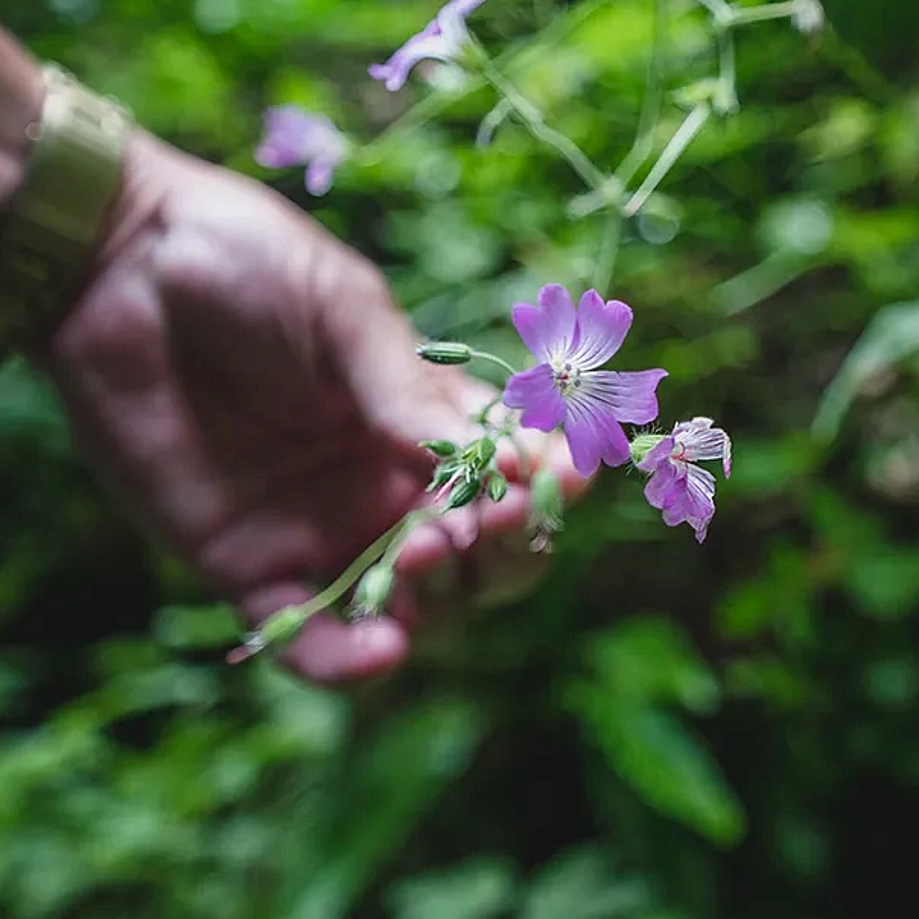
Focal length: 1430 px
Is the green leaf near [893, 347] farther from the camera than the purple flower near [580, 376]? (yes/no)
yes
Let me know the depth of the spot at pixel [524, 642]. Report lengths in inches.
The depth is 16.7 inches.
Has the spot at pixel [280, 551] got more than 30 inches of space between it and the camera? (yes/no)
no
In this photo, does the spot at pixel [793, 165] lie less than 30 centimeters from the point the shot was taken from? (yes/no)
no
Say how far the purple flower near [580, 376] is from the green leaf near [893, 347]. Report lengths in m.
roughly 0.163 meters
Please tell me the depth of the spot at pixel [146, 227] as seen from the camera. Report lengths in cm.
Close to 36.4 centimeters.
